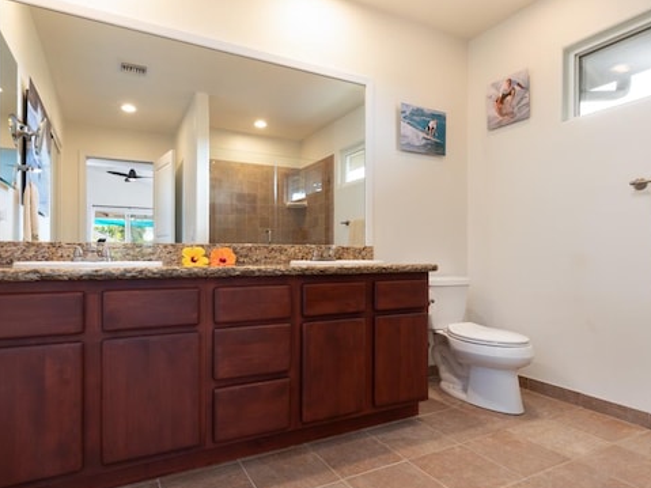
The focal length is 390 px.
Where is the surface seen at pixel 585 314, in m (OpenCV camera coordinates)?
(1.54, 0.42, 2.39)

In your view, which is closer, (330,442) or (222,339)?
(222,339)

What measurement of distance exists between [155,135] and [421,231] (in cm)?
187

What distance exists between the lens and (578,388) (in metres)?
2.40

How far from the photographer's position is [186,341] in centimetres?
150

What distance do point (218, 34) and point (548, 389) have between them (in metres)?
2.93

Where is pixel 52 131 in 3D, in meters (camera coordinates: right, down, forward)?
(-1.32, -0.54, 1.87)

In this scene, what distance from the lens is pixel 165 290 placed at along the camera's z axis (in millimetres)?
1466

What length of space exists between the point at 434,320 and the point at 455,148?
1.33 meters

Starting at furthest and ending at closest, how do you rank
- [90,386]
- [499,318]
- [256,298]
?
[499,318]
[256,298]
[90,386]

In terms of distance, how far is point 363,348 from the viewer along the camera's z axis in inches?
75.7

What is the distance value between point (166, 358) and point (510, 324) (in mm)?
2322

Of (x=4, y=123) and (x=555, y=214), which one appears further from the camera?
(x=555, y=214)

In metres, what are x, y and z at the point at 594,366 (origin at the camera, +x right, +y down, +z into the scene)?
(1.57, 0.72, 2.33)

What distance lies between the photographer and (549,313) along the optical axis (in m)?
2.57

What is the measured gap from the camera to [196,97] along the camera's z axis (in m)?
2.19

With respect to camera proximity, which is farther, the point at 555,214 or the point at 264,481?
the point at 555,214

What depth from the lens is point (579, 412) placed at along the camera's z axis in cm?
229

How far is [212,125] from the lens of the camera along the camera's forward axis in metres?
2.24

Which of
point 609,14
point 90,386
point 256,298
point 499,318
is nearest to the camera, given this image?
point 90,386

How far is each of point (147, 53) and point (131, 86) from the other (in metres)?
0.19

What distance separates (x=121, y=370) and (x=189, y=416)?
32 centimetres

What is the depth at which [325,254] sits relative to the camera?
2512mm
